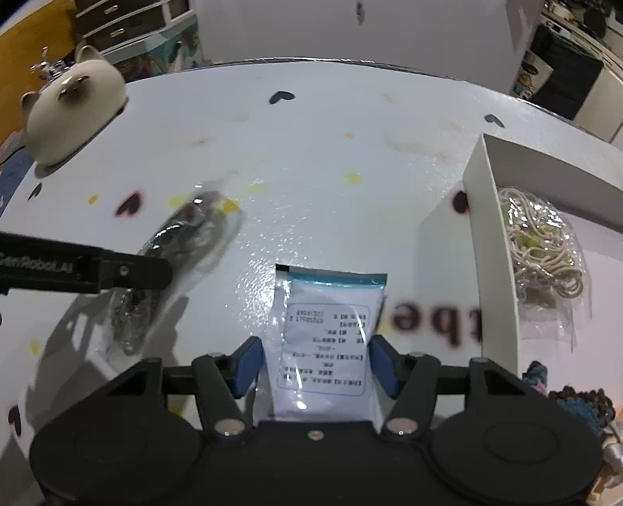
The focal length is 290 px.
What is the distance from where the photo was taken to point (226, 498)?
33mm

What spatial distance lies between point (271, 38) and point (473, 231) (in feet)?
3.268

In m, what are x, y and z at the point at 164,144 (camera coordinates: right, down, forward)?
(-0.158, -0.119, 0.273)

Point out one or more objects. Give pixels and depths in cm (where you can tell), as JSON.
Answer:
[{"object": "white box", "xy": [489, 233], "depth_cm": 16.8}, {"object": "white labelled packet", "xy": [328, 340], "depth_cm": 14.3}, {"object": "bag", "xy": [182, 241]}]

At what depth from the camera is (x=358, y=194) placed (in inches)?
8.87

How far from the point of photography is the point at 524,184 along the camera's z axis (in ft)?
0.696

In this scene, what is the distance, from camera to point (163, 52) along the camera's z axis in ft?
2.093

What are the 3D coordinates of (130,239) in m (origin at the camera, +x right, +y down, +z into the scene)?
(-0.151, -0.013, 0.211)

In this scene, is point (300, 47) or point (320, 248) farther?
point (300, 47)

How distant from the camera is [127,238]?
21.2 centimetres

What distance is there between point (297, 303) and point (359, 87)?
0.285 metres

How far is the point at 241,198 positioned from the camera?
22.6 centimetres

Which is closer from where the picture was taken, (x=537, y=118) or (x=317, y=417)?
(x=317, y=417)

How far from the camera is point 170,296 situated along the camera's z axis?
0.185m

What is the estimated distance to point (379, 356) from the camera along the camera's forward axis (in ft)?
0.383

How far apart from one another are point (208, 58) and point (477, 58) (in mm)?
979

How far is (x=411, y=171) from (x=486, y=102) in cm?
21.7

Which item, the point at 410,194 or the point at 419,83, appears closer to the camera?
the point at 410,194
